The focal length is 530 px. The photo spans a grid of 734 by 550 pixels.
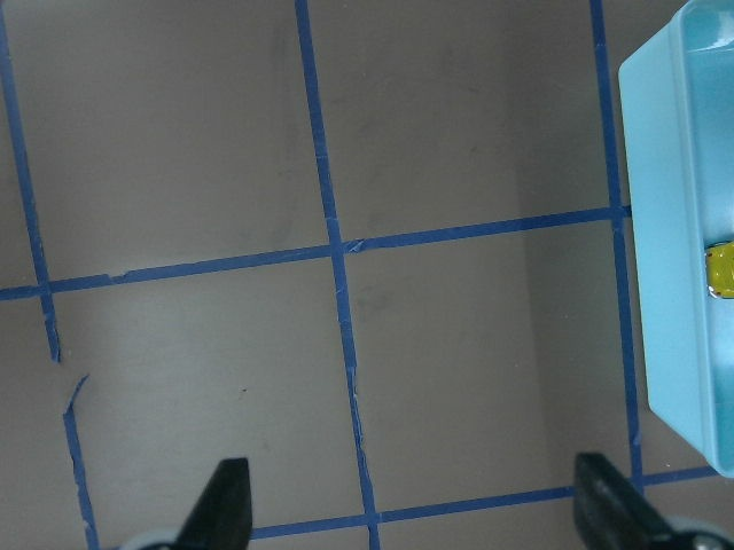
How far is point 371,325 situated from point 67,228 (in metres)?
0.265

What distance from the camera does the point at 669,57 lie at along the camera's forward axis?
13.79 inches

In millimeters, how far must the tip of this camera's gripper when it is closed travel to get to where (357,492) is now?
337

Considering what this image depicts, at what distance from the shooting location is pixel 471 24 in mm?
429

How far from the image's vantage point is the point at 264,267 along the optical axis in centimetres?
44.5

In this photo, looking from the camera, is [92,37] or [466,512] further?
[466,512]

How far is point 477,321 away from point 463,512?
17.3 centimetres

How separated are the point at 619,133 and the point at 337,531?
1.378 feet

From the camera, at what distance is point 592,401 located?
462 mm

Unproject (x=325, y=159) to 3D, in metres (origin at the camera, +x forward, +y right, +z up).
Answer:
(0.437, -0.040, 0.092)

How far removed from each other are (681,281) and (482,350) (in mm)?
161

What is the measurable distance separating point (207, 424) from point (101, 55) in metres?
0.317

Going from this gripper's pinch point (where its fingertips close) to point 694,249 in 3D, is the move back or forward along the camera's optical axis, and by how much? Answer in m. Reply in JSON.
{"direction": "forward", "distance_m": 0.195}

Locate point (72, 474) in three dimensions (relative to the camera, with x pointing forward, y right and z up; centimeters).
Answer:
(46.0, -26.3, -17.8)

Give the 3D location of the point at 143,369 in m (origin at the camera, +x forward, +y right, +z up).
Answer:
(0.452, -0.196, -0.084)

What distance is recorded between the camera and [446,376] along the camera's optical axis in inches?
18.03

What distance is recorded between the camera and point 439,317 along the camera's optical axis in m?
0.453

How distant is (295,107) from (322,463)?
30.5cm

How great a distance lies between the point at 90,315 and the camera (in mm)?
446

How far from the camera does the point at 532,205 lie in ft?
1.458

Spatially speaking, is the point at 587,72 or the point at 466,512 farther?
the point at 466,512

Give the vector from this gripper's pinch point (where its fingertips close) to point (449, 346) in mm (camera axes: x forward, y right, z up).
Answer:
(296, 54, -5)

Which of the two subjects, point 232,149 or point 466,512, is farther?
point 466,512

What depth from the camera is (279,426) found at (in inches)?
18.10

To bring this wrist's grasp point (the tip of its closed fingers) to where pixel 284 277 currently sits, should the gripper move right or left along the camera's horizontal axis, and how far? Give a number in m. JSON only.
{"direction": "left", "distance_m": 0.086}
